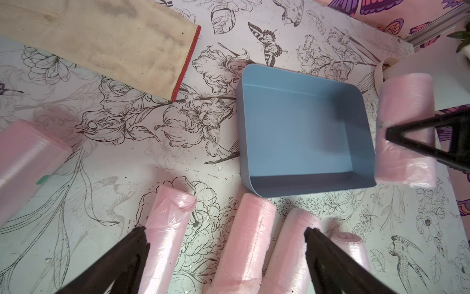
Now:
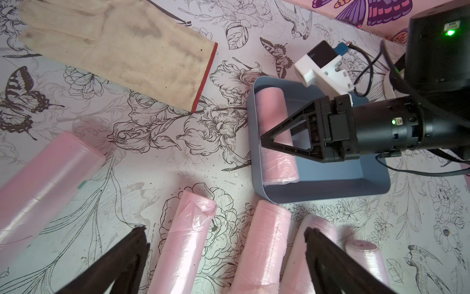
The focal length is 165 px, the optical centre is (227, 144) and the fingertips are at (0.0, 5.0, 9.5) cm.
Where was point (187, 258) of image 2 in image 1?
[161, 257]
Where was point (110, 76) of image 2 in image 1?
[77, 59]
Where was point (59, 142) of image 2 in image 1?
[10, 132]
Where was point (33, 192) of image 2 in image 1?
out of view
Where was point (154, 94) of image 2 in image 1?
[129, 80]
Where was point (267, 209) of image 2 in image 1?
[251, 203]
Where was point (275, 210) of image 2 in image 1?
[260, 203]
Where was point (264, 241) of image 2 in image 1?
[247, 236]
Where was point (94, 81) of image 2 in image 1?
[59, 64]
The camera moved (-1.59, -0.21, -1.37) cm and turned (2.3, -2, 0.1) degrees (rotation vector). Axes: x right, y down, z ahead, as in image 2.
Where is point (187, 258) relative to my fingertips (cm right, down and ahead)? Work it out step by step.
Match in image 1: (161, 257)
Lens distortion: small
Corrected for the turn = (161, 257) rotated by (-2.3, 2, -0.1) degrees = (166, 266)
Disparity in x = 166 − 187 = -21 px
Pixels from centre = 166 − 227 = -61 px
Depth = (focal length × move right − pixels from centre × move ahead) ÷ disparity = (165 × (-1.59) − (-61) × (-1.37)) ÷ (-21) = (-262.35 − 83.57) ÷ (-21) = -345.92 ÷ (-21) = 16.5 cm
Right of the camera ≈ -4.0 cm
Down from the camera ≈ 10.7 cm
Offset = (right, down, depth) − fingertips = (-4.0, 10.7, 16.5) − (0.0, 5.0, 9.5) = (-4.0, 5.7, 7.0) cm
Between the fingers? no
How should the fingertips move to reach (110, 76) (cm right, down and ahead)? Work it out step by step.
Match in image 1: (77, 59)
Lens distortion: small
Corrected for the turn = (77, 59) rotated by (-2.3, 2, -0.1) degrees = (90, 70)
Disparity in x = 90 − 110 = -20 px
Pixels from centre = 90 − 227 = -137 px
Depth = (focal length × move right − pixels from centre × move ahead) ÷ disparity = (165 × (-1.59) − (-137) × (-1.37)) ÷ (-20) = (-262.35 − 187.69) ÷ (-20) = -450.04 ÷ (-20) = 22.5 cm
Right of the camera ≈ -16.0 cm
Down from the camera ≈ -8.6 cm
Offset = (right, down, depth) − fingertips = (-16.0, -8.6, 22.5) − (0.0, 5.0, 9.5) = (-16.0, -13.6, 13.0) cm
Between the fingers? no
